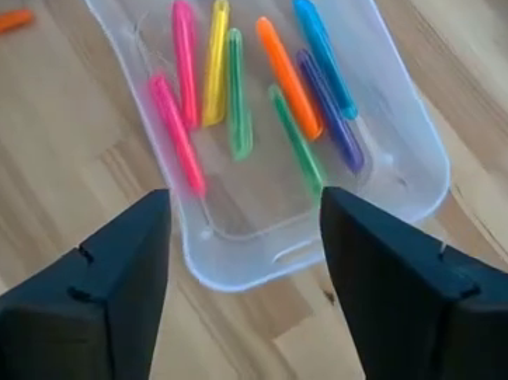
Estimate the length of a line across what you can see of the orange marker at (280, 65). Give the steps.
True span ≈ 8.6 cm
Endpoints: (257, 21), (317, 136)
Apparent span = √((317 - 257)² + (136 - 21)²) = 130 px
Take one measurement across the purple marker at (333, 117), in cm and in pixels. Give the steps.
True span ≈ 8.7 cm
Endpoints: (299, 53), (360, 169)
Apparent span = √((360 - 299)² + (169 - 53)²) = 131 px
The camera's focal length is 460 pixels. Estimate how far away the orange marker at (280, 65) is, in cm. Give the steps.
Depth = focal length × true span / apparent span = 460 × 8.6 / 130 = 30.4 cm
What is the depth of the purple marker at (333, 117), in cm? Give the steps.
Depth = focal length × true span / apparent span = 460 × 8.7 / 131 = 30.5 cm
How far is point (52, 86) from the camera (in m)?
0.323
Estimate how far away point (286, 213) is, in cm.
30.1
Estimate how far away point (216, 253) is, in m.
0.302
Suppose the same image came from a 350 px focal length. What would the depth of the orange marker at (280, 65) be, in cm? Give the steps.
Depth = focal length × true span / apparent span = 350 × 8.6 / 130 = 23.2 cm
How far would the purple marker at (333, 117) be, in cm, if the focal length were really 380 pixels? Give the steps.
Depth = focal length × true span / apparent span = 380 × 8.7 / 131 = 25.2 cm
